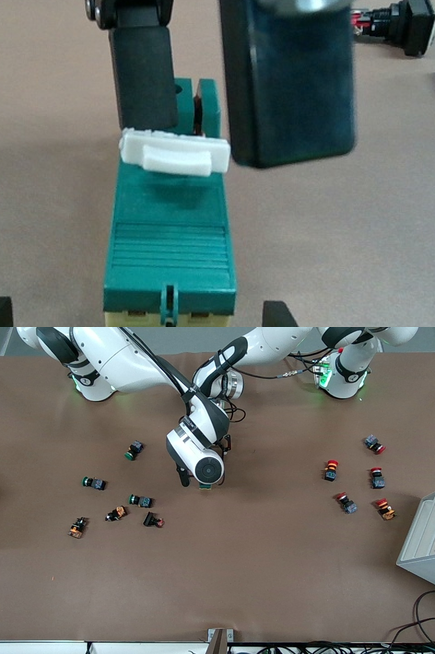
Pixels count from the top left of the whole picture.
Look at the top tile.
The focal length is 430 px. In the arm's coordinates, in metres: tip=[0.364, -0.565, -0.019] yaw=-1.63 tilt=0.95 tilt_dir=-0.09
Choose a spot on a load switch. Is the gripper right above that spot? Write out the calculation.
Load switch: at (170, 247)
Going straight down, the gripper lands at: (137, 324)
Error right in the picture ≈ 0.012 m
Error up in the picture ≈ 0.008 m
Picture right, in the arm's axes = (cos(yaw), sin(yaw)) = (cos(-1.63), sin(-1.63)) = (-0.059, -0.998)
Picture up, in the arm's axes = (-sin(yaw), cos(yaw)) = (0.998, -0.059)
Move = error right × picture right + error up × picture up = 0.012 × (-0.059, -0.998) + 0.008 × (0.998, -0.059) = (0.007, -0.012) m
New position = tip + move = (0.364, -0.565) + (0.007, -0.012) = (0.371, -0.577) m
Distance to move = √(0.007² + (-0.012)²) = 0.014 m
Lined up (within 0.02 m)? 0.014 < 0.02, so yes
